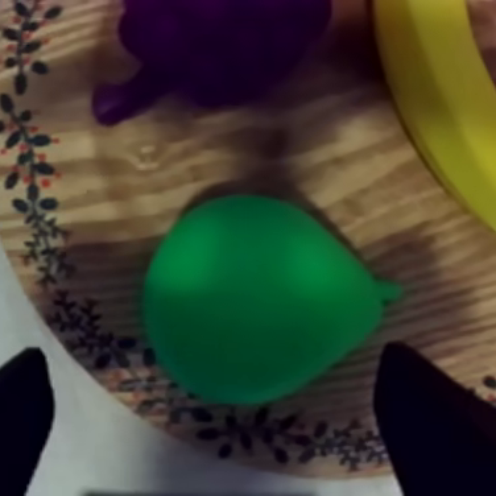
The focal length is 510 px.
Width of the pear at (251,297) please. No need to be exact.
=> 6 cm
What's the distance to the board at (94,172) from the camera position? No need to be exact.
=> 18 cm
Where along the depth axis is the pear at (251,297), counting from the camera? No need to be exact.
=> 14 cm
